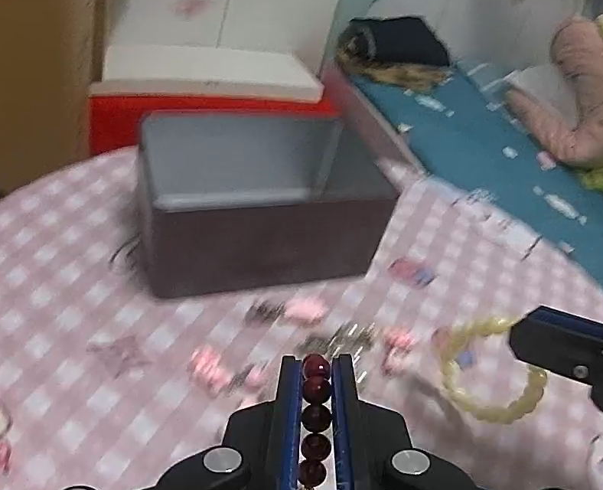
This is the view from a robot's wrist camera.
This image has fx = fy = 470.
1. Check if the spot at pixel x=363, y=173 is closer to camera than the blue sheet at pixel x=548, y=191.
Yes.
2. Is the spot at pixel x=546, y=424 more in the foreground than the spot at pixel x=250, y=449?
No.
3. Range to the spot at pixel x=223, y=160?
~32.1 centimeters.
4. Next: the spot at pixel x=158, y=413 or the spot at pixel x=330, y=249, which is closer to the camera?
The spot at pixel x=158, y=413.
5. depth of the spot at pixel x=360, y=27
~139.2 centimeters.
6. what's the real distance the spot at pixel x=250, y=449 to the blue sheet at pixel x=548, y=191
~129.7 centimeters.
